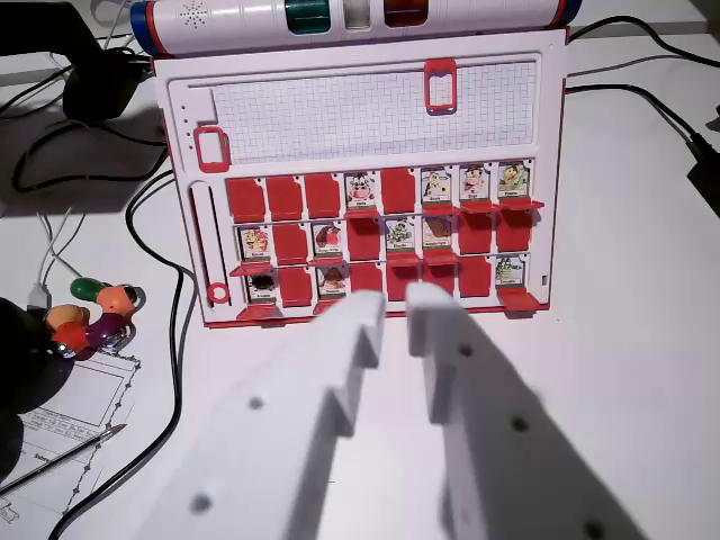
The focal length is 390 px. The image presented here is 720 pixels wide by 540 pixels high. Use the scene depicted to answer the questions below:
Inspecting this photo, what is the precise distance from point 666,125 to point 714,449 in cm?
34.9

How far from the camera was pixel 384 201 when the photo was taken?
316 millimetres

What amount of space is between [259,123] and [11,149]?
0.399 m

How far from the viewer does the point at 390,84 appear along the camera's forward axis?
29.4 centimetres

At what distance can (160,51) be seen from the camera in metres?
0.279

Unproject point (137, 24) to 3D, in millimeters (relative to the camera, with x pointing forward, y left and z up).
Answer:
(265, 152, 157)

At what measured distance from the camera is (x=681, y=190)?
406 millimetres

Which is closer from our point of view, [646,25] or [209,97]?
[209,97]

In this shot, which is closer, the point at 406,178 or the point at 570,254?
the point at 406,178

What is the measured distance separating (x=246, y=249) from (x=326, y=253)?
7.0cm

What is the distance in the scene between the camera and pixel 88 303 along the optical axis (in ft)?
1.227

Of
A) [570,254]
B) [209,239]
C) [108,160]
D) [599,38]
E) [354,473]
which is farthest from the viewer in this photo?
[599,38]

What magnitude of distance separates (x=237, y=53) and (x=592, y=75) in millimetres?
445

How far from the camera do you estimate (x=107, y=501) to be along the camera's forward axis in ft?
0.955

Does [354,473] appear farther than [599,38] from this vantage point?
No

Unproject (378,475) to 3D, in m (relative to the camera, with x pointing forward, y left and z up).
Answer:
(0.293, -0.013, -0.165)

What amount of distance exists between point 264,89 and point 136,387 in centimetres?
26.9

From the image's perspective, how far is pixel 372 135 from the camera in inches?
11.97

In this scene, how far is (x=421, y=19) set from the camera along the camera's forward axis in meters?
0.276

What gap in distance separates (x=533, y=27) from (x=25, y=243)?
0.520 metres

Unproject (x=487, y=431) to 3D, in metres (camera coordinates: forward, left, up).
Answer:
(0.059, -0.019, -0.026)

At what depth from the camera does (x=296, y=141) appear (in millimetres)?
306

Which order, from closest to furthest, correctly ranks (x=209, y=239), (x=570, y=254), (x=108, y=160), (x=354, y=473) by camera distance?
1. (x=354, y=473)
2. (x=209, y=239)
3. (x=570, y=254)
4. (x=108, y=160)
